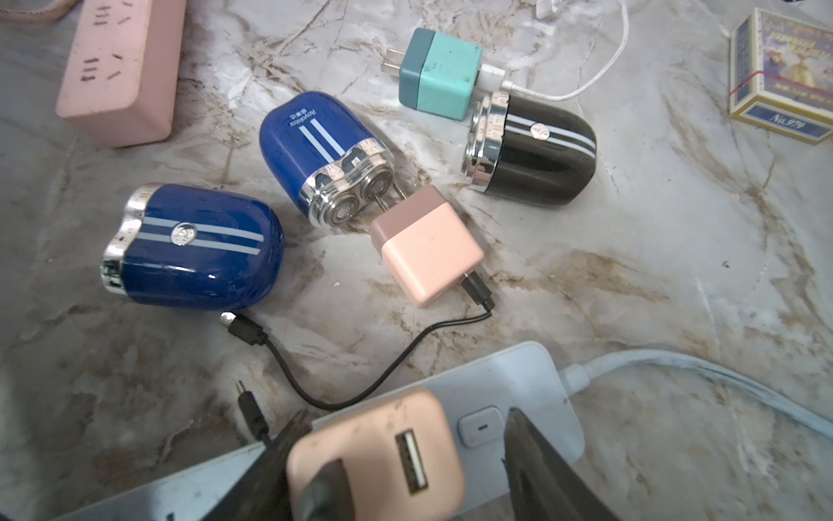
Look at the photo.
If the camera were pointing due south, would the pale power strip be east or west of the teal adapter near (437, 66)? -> east
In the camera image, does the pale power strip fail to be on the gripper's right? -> yes
